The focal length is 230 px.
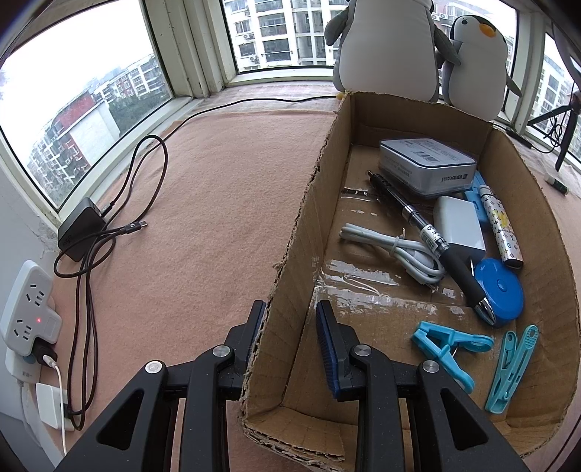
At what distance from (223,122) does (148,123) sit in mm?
182

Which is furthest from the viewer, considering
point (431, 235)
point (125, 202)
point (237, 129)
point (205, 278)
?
point (237, 129)

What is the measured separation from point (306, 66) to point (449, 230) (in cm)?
47.3

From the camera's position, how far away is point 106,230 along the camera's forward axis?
19.6 centimetres

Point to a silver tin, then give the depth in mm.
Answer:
(426,164), 135 mm

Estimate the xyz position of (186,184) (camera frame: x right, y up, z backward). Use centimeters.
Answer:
(-11.4, 5.7, -22.8)

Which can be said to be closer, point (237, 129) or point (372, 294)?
point (372, 294)

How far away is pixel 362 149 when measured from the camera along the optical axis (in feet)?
0.715

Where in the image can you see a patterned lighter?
[500, 228]

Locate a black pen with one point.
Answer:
(431, 242)

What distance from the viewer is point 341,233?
0.480ft

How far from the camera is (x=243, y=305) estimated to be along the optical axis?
142 mm

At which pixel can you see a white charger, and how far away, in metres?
(457, 228), 0.125 metres

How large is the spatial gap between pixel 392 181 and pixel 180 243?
19.0 centimetres

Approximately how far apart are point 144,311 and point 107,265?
8.6 centimetres

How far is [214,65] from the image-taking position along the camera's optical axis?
389mm

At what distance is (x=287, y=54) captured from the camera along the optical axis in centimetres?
39.5

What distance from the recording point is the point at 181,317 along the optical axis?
141 mm

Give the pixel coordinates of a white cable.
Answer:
[394, 254]

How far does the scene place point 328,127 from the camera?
10.28 inches

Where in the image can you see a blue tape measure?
(500,291)

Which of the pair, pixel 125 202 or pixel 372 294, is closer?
pixel 372 294

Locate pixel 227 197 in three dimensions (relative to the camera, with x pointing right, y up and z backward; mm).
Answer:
(-58, 35, -204)
